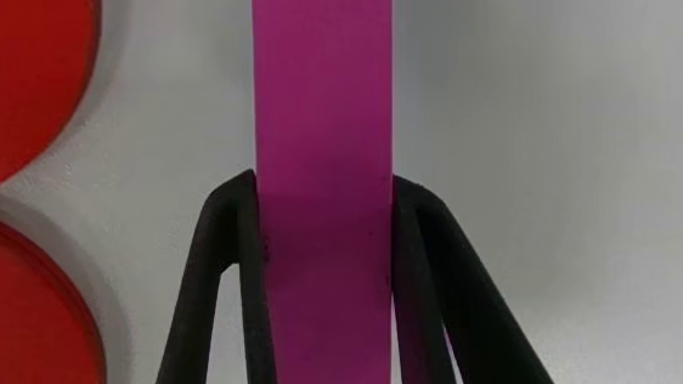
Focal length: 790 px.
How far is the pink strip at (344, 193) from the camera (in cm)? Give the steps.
True size ≈ 1.9 cm
Edges: (258, 195), (392, 192)
Size in pixels = √((392 - 258)² + (195 - 192)²) = 134 px
Depth = focal length · true size / size in pixels = 790 · 1.9 / 134 = 11.2 cm
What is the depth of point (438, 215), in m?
0.112
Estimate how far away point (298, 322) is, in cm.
11.8
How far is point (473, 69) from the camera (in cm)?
14.0
